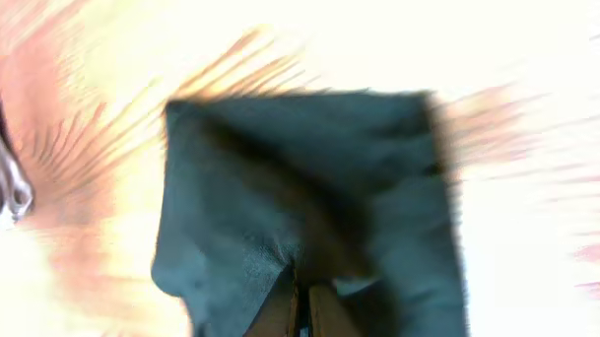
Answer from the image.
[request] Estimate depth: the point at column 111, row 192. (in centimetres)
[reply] around 34.7 cm
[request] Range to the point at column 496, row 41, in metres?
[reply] around 0.164 m
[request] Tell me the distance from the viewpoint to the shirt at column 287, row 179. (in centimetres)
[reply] around 21.2 cm
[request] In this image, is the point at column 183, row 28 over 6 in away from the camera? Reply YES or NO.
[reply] YES
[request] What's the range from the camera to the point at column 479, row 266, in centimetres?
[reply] around 19.9 cm
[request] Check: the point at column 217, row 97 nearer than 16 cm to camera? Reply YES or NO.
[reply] NO
